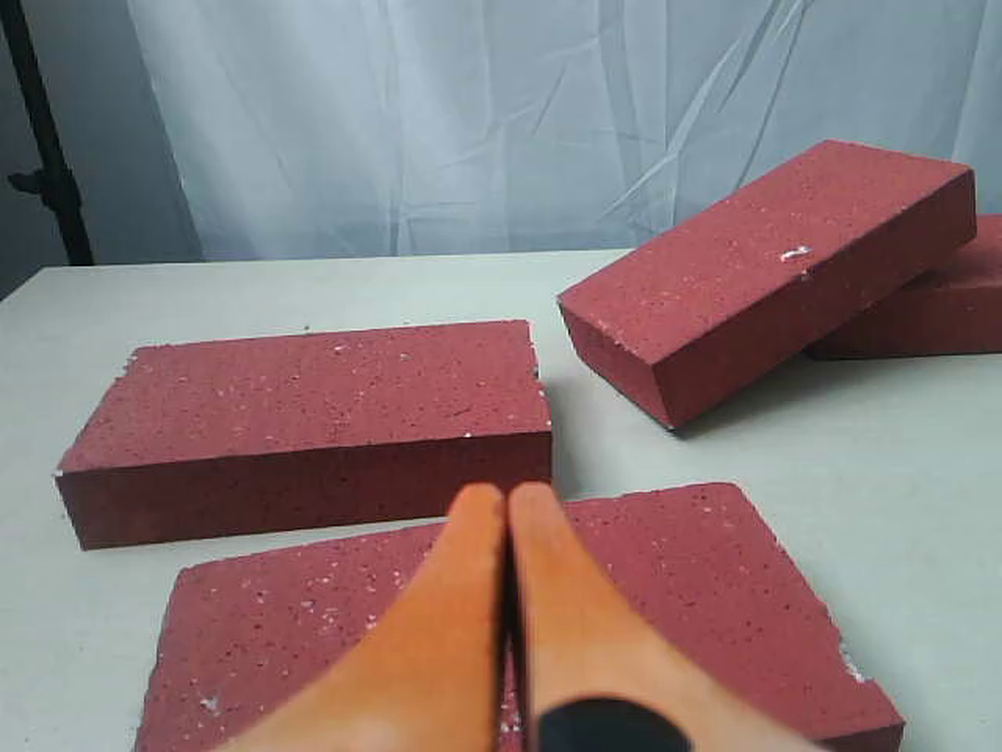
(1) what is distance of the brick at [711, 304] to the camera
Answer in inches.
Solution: About 17.5 in from the camera.
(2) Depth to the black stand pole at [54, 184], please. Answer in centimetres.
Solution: Close to 74.5 cm.
